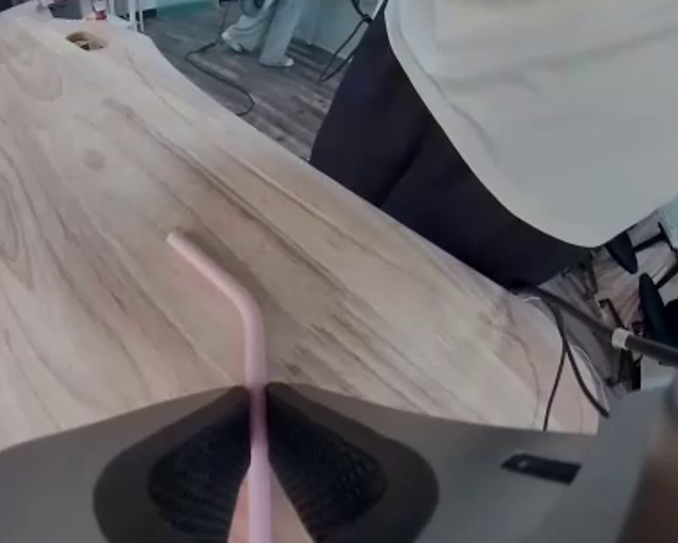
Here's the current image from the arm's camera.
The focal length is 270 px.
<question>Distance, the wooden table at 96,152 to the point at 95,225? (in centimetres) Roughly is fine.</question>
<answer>7</answer>
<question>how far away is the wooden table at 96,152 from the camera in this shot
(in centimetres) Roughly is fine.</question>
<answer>12</answer>
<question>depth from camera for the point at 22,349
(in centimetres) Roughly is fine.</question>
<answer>6</answer>
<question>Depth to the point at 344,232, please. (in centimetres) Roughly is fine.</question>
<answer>17</answer>
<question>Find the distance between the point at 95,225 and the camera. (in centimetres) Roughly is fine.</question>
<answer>10</answer>
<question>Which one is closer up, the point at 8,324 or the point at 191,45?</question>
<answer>point at 8,324</answer>
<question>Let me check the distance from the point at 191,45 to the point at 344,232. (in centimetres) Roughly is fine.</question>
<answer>244</answer>
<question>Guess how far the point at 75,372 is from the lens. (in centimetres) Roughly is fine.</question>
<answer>7</answer>
